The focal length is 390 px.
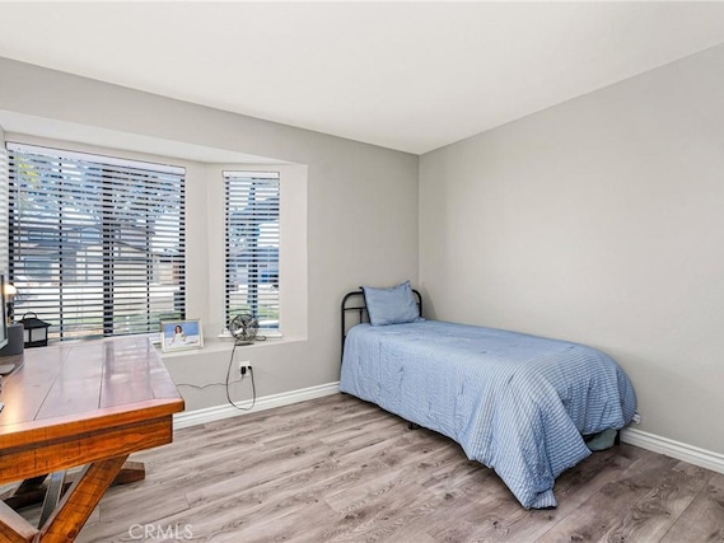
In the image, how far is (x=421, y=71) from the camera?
2.46 m

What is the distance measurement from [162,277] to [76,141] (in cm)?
115

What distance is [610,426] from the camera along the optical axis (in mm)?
2325

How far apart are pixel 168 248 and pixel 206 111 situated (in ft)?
3.80

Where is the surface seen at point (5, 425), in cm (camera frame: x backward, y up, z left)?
(-110, -42, 97)

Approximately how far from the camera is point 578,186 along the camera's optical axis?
284 centimetres

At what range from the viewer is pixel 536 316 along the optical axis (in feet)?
10.2

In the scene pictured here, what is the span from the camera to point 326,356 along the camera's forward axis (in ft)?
12.0

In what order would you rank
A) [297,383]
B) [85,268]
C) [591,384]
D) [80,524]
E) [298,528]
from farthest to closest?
[297,383] > [85,268] > [591,384] > [298,528] > [80,524]

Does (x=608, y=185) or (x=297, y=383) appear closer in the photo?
(x=608, y=185)

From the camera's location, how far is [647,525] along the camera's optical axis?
5.79 ft

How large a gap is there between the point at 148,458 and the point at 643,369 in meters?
3.22

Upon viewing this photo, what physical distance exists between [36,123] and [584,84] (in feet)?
11.9

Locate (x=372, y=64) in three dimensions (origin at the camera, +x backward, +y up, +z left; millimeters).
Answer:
(-2386, 1270, -66)

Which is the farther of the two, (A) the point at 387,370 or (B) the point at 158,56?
(A) the point at 387,370

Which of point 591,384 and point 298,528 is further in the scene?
point 591,384

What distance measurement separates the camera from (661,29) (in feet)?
6.66

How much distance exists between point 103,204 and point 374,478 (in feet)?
9.12

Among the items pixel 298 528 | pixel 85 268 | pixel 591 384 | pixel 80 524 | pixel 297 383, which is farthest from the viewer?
pixel 297 383

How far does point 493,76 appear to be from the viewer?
2509mm

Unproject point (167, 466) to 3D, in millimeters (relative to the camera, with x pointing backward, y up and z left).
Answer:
(-2381, -1170, 1166)

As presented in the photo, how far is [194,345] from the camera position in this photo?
10.4 feet

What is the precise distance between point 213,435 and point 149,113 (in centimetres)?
233
